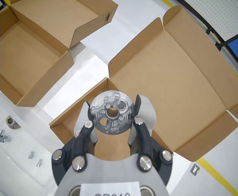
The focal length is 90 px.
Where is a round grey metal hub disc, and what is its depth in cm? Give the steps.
Pixel: (112, 115)
Endpoints: (107, 91), (119, 133)
Size in pixels = sqrt((119 - 107)^2 + (133 - 91)^2) = 44 px
Real size ≈ 5.7 cm
Distance from the camera = focal length * real size / size in pixels = 90 * 5.7 / 44 = 11.7 cm
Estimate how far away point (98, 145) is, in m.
0.30
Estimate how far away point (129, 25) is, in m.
1.07
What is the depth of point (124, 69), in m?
0.25
